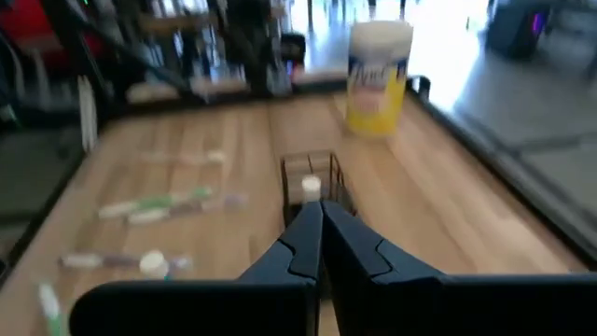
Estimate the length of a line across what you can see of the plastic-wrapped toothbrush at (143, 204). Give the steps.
Actual size ≈ 17.9 cm
Edge pixels: (98, 213), (212, 192)
Size in pixels = √((212 − 98)² + (213 − 192)²) = 116 px
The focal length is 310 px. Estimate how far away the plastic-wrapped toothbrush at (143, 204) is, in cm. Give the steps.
Depth = focal length × actual size ÷ size in pixels = 310 × 17.9 ÷ 116 = 47.8 cm
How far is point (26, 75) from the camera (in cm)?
172.7
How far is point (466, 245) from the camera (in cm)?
39.8
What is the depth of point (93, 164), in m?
0.579
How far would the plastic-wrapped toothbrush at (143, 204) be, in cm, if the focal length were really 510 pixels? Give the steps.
Depth = focal length × actual size ÷ size in pixels = 510 × 17.9 ÷ 116 = 78.7 cm
